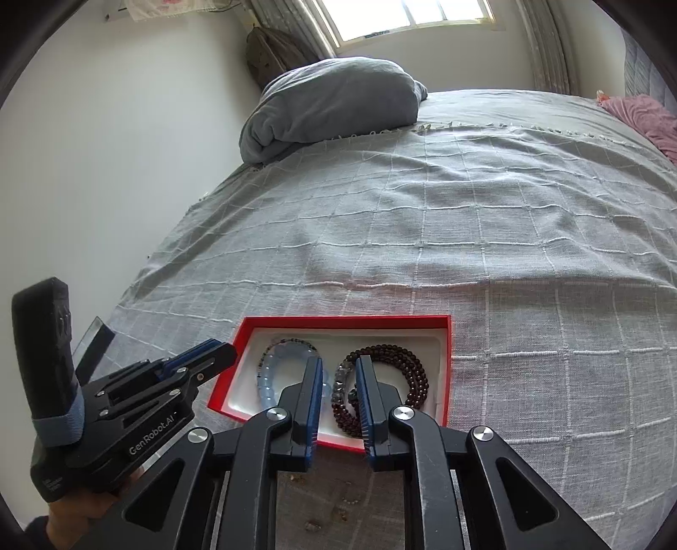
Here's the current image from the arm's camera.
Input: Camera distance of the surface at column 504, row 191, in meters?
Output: Its depth is about 0.285 meters.
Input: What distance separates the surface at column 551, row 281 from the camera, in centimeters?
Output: The depth is 18.1 centimeters.
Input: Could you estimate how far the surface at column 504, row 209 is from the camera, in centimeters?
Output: Around 27.0 centimeters.
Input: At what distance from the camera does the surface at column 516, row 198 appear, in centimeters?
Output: 27.1 centimeters from the camera.
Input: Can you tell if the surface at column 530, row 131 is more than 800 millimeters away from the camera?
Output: No
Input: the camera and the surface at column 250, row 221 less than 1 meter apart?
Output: Yes
